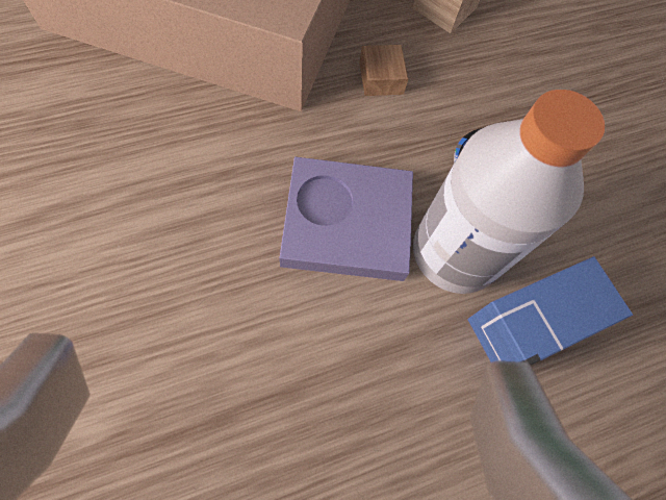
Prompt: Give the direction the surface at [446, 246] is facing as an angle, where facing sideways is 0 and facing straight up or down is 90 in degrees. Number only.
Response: 0

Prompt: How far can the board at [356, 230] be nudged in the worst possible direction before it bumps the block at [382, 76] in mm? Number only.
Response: 72

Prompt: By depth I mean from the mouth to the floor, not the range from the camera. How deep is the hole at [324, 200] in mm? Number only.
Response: 4

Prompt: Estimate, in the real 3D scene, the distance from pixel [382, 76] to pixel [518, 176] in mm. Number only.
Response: 181

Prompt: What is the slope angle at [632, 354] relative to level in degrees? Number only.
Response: 0

